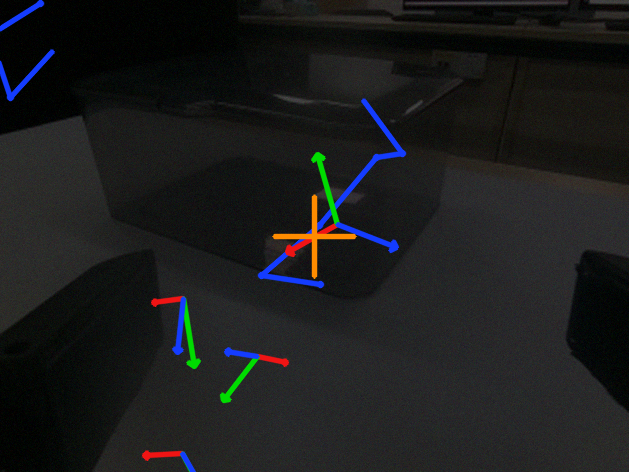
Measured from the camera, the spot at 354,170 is 203 mm away.
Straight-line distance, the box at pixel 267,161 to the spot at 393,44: 1343 mm.
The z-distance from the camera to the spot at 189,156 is 255 mm.
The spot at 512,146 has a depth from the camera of 1419 mm.
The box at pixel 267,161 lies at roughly 226 mm from the camera.
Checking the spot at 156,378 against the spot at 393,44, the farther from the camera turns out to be the spot at 393,44.
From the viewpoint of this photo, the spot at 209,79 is 273 mm away.
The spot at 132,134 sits 274 mm from the camera.
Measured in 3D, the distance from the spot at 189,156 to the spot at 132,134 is 49 mm.
